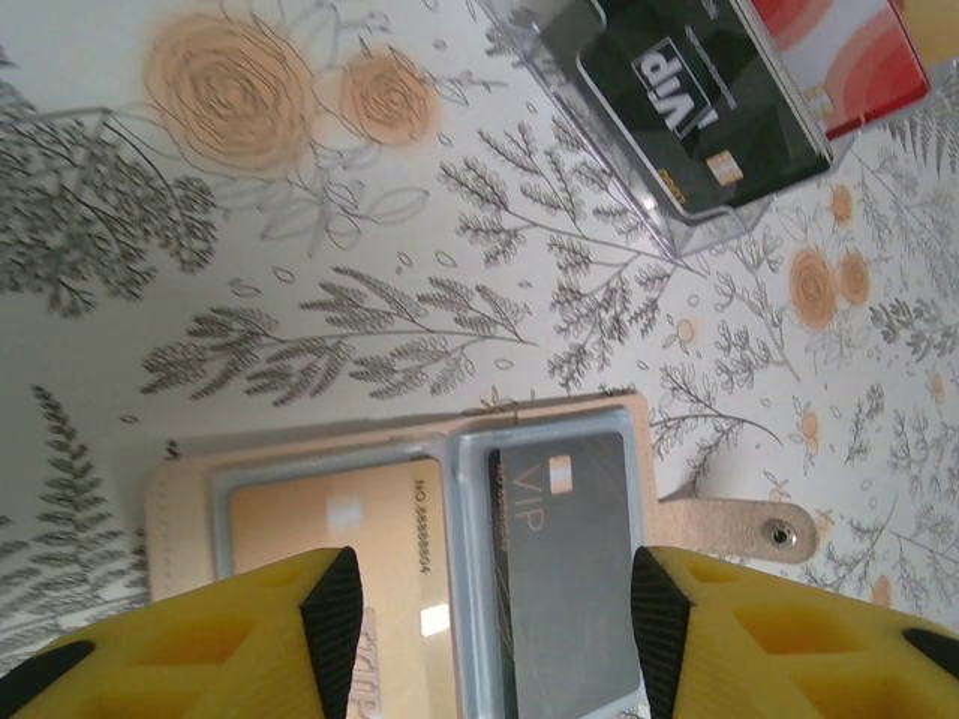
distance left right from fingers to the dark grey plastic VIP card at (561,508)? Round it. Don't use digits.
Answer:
Right: two centimetres
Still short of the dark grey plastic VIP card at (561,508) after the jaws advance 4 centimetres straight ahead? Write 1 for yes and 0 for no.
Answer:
1
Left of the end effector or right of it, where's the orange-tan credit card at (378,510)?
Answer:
Left
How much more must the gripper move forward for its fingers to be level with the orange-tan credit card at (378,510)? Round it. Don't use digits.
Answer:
Five centimetres
